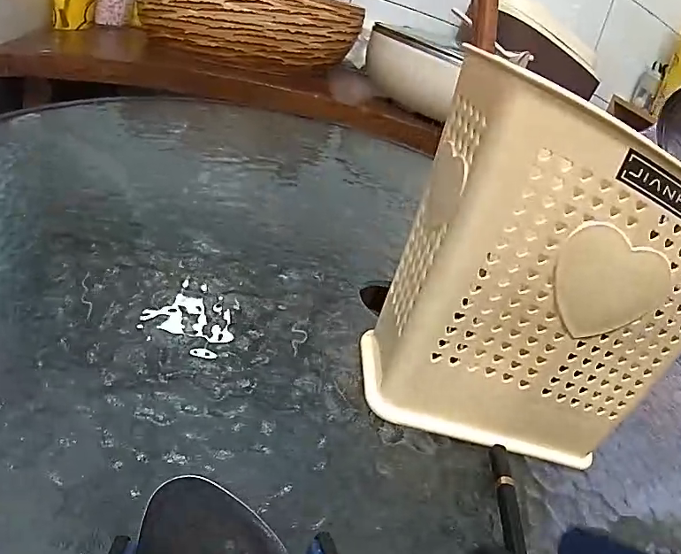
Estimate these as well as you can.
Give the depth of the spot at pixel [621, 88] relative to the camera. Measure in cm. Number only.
124.7

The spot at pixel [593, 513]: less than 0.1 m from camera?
No.

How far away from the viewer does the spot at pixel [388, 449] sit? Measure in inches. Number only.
8.8

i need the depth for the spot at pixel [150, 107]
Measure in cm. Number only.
52.8

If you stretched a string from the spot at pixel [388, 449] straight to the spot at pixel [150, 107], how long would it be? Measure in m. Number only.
0.450

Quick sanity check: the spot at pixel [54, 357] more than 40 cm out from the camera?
No.

